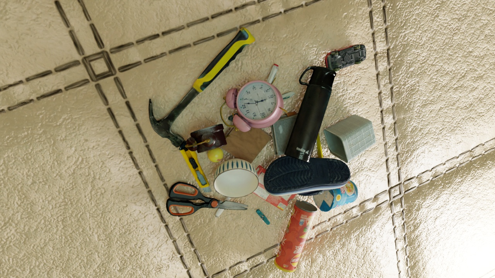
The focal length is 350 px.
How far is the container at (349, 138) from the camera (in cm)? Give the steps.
Edge pixels: (329, 149), (372, 126)
Actual size across the line of sight ~ 14.0 cm
Apparent size = sqrt((372 - 329)**2 + (149 - 126)**2) = 49 px
Distance from the camera = focal length * actual size / apparent size = 350 * 14.0 / 49 = 100.0 cm
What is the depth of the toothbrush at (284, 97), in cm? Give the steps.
Edge pixels: (227, 119), (294, 92)
Actual size across the line of sight ~ 18.6 cm
Apparent size = sqrt((294 - 227)**2 + (119 - 92)**2) = 72 px
Distance from the camera = focal length * actual size / apparent size = 350 * 18.6 / 72 = 90.4 cm
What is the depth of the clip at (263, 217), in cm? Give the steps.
Edge pixels: (256, 209), (269, 224)
Actual size across the line of sight ~ 5.8 cm
Apparent size = sqrt((269 - 256)**2 + (224 - 209)**2) = 20 px
Distance from the camera = focal length * actual size / apparent size = 350 * 5.8 / 20 = 101.5 cm
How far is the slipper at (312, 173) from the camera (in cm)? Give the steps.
Edge pixels: (263, 177), (349, 170)
Actual size across the line of sight ~ 24.0 cm
Apparent size = sqrt((349 - 263)**2 + (177 - 170)**2) = 86 px
Distance from the camera = focal length * actual size / apparent size = 350 * 24.0 / 86 = 97.7 cm
